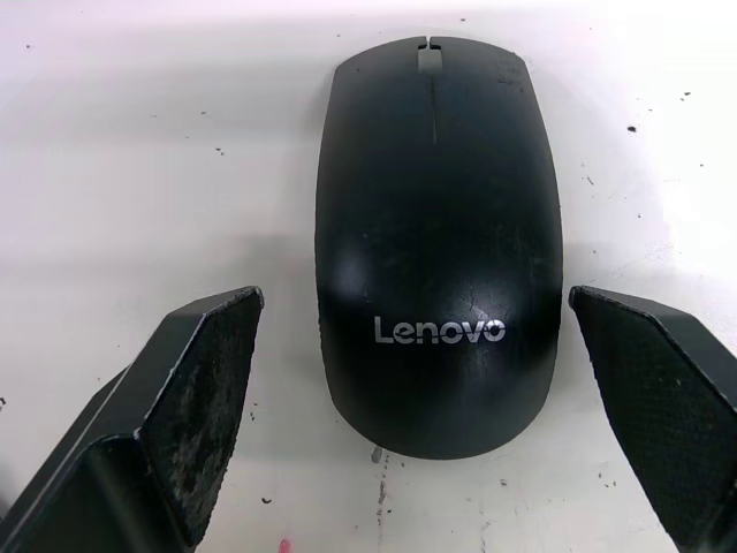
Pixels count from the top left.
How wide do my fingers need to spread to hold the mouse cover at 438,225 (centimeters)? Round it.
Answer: 5 cm
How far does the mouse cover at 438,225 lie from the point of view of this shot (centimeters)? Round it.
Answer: 9 cm
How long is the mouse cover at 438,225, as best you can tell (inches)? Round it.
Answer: 4 in
